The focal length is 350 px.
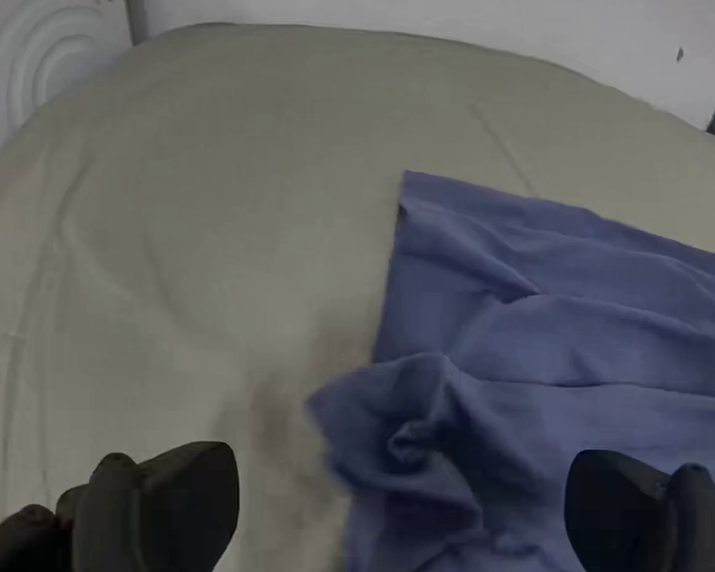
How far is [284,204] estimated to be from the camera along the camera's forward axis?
0.241 metres

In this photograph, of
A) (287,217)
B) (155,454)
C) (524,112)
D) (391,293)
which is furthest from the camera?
(524,112)

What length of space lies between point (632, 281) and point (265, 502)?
10.16 inches

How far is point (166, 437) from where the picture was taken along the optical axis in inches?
5.64

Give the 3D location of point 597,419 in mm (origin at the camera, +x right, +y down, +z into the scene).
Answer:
(121, 69, 141)

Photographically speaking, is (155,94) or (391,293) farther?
(155,94)

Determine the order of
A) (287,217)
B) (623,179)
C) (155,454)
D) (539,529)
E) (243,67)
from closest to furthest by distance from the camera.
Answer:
1. (539,529)
2. (155,454)
3. (287,217)
4. (623,179)
5. (243,67)

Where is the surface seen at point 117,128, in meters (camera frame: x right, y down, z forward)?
(-0.298, -0.189, 0.337)

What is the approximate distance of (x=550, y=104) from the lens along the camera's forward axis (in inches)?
17.27

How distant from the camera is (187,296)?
19.2 centimetres

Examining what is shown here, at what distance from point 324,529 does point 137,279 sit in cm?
18.1

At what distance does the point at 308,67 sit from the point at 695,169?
2.221 feet

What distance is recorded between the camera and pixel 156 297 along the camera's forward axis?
191mm

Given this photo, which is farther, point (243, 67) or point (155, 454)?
point (243, 67)

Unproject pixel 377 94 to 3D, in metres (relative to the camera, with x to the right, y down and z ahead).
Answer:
(0.019, -0.233, 0.385)

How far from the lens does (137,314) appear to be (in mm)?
184

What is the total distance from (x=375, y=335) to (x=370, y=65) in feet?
1.534

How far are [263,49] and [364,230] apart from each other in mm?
536

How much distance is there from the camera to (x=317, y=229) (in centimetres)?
22.6

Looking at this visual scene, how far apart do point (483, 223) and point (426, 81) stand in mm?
325

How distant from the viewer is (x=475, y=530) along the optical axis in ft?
0.375

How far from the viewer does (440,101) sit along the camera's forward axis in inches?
15.18
